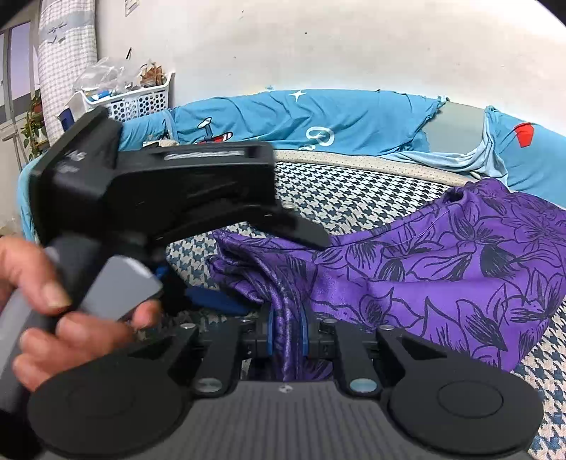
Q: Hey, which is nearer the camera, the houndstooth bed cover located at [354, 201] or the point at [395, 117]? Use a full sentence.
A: In this photo, of the houndstooth bed cover located at [354, 201] and the point at [395, 117], the one closer to the camera is the houndstooth bed cover located at [354, 201].
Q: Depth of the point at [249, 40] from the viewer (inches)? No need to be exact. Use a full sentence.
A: The camera sees the point at [249, 40] at a depth of 25 inches.
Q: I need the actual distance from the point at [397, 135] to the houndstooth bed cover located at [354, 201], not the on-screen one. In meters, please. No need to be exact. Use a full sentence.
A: The 3D distance between the point at [397, 135] and the houndstooth bed cover located at [354, 201] comes to 0.22 meters.
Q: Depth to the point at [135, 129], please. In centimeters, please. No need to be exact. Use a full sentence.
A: The z-distance from the camera to the point at [135, 129] is 72 centimeters.
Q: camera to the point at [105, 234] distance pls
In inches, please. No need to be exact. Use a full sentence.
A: Looking through the camera, the point at [105, 234] is about 5 inches away.
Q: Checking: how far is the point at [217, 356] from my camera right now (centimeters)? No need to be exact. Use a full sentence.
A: Relative to the camera, the point at [217, 356] sits at a depth of 7 centimeters.
